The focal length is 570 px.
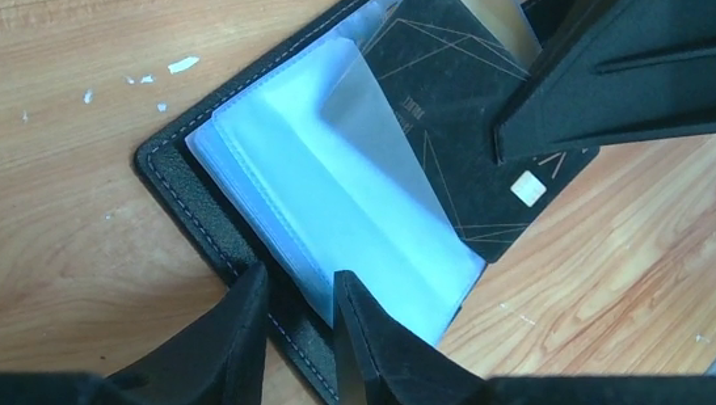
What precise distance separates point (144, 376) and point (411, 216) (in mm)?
113

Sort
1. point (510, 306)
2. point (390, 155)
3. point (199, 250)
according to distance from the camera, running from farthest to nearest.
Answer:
point (510, 306) > point (390, 155) > point (199, 250)

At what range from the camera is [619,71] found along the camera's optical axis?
17.8 cm

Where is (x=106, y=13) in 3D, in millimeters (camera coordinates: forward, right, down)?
(134, -62, -46)

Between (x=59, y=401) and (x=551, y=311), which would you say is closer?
(x=59, y=401)

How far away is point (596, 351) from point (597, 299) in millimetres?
22

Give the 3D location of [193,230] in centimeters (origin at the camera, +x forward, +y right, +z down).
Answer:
(13.8, -4.1, 0.7)

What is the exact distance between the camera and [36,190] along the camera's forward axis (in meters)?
0.121

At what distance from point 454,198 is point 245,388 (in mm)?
104

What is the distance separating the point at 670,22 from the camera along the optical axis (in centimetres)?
17.4

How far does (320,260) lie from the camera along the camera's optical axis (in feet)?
0.508

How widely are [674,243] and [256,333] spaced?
0.253m

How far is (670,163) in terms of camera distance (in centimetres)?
30.1

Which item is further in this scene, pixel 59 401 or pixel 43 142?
pixel 43 142

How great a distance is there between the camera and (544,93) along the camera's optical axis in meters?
0.178

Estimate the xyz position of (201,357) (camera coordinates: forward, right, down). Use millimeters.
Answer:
(86, -25, 24)

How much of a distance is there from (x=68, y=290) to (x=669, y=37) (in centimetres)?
18.0

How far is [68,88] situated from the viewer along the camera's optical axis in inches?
5.01

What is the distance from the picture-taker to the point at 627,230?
0.270 meters

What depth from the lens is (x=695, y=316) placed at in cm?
30.2

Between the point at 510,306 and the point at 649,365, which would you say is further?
the point at 649,365

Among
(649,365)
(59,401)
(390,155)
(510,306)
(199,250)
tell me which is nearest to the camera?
(59,401)

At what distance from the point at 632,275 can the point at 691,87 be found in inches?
4.49
